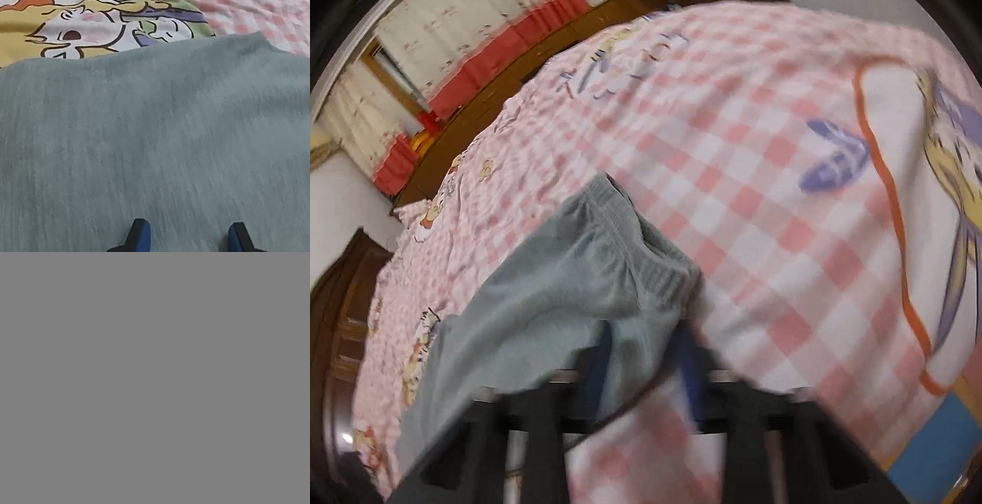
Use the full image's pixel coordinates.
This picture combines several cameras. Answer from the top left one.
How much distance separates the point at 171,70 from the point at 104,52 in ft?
0.191

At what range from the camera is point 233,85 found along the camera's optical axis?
0.611 feet

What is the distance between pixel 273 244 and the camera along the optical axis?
117 mm

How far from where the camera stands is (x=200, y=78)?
0.180 meters

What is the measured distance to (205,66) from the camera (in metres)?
0.188

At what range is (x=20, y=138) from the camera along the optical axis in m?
0.121

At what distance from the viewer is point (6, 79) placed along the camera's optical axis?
133 millimetres

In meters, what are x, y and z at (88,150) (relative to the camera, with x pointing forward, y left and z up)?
(0.128, 0.034, -0.012)

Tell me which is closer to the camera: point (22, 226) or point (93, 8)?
point (22, 226)

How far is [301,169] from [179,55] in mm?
119

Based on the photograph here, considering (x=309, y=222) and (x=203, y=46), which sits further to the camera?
(x=203, y=46)

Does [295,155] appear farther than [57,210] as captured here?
Yes

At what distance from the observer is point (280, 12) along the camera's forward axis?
35.7 cm

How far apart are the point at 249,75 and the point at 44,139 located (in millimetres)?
161

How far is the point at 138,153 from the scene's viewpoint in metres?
0.135

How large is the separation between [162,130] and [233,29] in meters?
0.183

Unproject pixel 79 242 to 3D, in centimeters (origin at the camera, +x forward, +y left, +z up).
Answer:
(10.3, 3.5, -5.1)
